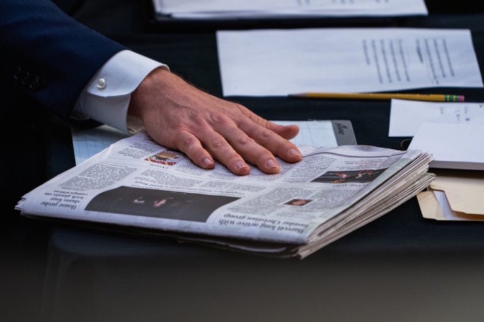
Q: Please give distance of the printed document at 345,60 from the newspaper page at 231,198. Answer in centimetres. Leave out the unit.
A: 36.4
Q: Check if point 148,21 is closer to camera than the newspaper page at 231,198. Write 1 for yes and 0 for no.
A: 0
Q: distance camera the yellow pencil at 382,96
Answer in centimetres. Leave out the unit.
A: 113.0
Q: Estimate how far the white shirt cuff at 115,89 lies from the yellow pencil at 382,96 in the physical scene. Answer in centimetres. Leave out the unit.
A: 28.0
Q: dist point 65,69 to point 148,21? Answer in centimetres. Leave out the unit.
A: 23.9
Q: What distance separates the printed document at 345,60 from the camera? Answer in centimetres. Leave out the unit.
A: 120.1
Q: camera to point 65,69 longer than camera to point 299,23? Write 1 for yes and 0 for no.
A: 0
